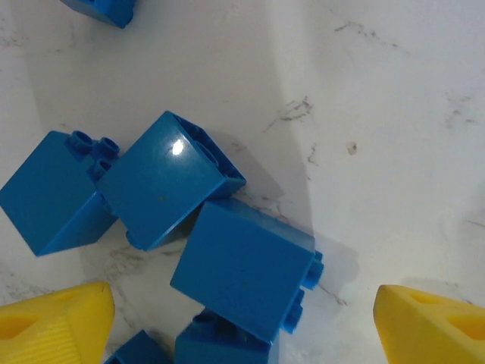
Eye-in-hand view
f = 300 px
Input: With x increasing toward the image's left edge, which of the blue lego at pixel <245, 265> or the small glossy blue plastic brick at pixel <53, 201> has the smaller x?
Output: the blue lego
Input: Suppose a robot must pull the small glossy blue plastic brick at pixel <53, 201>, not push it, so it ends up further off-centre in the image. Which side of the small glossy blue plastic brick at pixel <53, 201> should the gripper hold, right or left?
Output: left
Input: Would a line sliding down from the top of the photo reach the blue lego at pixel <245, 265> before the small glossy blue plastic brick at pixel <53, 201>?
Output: no
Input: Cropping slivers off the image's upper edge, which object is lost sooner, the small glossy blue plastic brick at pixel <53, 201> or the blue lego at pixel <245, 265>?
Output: the small glossy blue plastic brick
